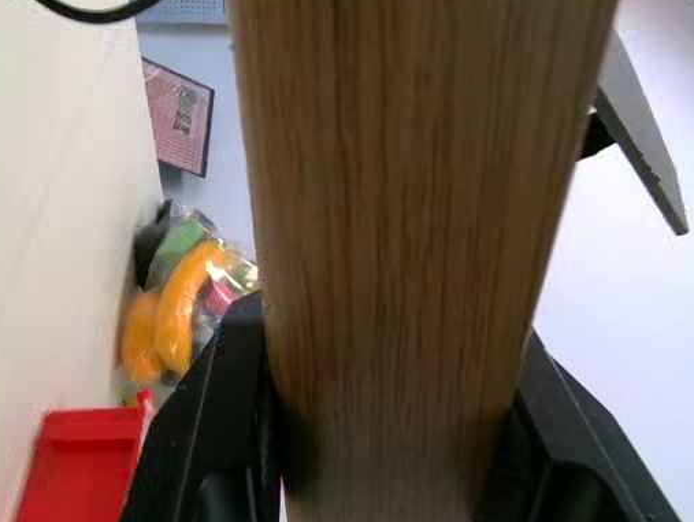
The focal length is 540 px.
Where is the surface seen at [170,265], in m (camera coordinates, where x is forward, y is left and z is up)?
(0.585, 0.195, -0.005)

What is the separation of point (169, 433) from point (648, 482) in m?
0.054

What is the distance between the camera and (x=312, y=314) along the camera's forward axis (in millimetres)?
57

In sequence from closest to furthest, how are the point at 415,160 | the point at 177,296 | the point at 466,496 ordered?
the point at 415,160
the point at 466,496
the point at 177,296

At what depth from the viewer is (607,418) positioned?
6.8 cm

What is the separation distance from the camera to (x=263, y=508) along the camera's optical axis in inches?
2.46

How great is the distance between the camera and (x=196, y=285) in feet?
1.880

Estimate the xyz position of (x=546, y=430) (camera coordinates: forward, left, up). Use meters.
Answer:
(0.062, -0.022, -0.019)

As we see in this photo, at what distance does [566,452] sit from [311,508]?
0.118ft

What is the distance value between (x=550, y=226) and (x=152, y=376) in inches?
22.00

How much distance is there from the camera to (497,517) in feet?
0.231

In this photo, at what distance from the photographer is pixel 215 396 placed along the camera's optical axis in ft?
0.210

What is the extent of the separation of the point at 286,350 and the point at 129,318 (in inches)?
21.88

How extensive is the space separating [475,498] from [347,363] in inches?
1.22

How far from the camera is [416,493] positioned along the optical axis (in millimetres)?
73

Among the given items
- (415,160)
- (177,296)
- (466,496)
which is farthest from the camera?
(177,296)

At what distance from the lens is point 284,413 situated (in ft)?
0.224

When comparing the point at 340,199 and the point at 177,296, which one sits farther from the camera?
the point at 177,296

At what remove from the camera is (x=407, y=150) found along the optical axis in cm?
5.0

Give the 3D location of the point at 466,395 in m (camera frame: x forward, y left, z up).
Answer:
(0.063, -0.013, -0.015)

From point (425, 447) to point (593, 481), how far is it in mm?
18

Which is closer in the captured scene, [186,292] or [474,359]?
[474,359]
